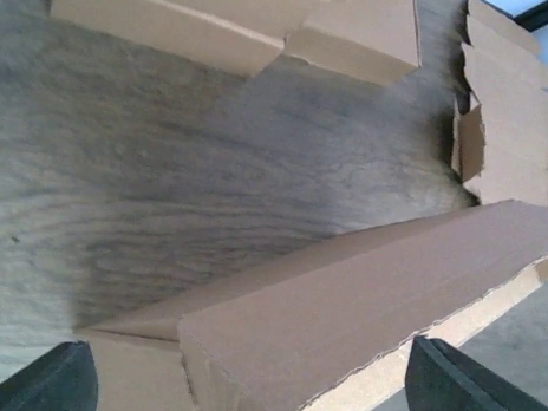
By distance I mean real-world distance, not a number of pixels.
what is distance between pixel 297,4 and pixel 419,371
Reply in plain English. 31.5 centimetres or so.
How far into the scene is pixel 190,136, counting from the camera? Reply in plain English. It's about 39.6 centimetres away.
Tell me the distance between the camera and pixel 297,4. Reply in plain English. Roughly 34.4 centimetres from the viewpoint.
